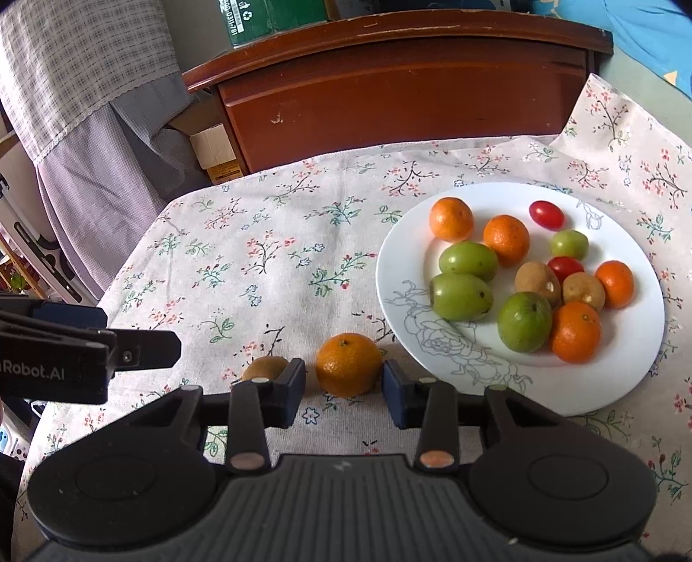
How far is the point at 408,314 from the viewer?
0.179 meters

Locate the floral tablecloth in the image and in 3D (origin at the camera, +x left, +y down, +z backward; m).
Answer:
[267, 268], at (0.059, -0.018, -0.255)

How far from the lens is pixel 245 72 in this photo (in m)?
0.282

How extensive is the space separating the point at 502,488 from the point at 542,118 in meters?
0.387

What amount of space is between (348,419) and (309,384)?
0.031 metres

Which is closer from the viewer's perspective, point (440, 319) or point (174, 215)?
point (440, 319)

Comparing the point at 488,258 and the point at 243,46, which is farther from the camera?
the point at 243,46

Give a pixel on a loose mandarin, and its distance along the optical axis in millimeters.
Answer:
(348, 364), 151 millimeters

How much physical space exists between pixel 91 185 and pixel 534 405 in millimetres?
658

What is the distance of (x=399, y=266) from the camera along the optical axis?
0.208m

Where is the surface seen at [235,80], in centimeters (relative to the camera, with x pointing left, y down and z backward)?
(11.9, -23.8, -29.3)

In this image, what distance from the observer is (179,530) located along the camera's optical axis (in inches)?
1.39

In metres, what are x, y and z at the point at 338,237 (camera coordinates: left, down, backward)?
(0.002, -0.044, -0.264)

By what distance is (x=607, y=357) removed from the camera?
0.128m

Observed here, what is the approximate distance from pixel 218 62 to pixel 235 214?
17.9 centimetres

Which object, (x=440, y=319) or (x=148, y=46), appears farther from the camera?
(x=148, y=46)

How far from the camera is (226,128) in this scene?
13.80 inches

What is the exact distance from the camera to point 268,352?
196mm

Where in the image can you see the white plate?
[618,380]

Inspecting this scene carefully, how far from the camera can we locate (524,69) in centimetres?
24.1
